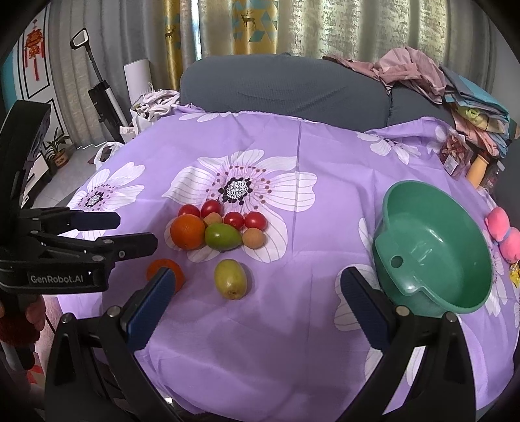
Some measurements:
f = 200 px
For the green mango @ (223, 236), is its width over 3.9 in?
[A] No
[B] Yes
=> [A] No
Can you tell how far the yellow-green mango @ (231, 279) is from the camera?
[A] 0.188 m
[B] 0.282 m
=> [A] 0.188 m
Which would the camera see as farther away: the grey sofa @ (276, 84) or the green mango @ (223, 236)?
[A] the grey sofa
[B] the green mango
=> [A] the grey sofa
